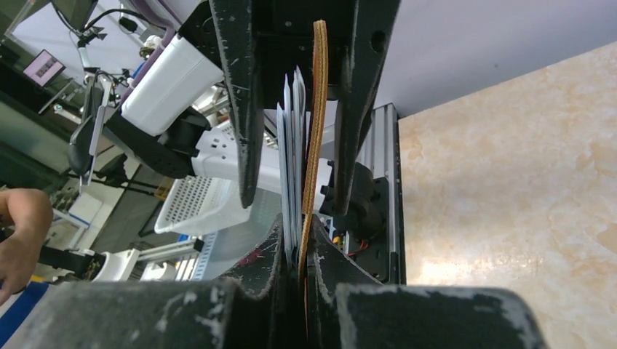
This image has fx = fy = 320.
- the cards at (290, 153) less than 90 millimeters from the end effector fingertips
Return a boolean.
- True
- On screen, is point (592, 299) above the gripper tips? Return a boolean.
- False
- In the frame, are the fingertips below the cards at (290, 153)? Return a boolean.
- True
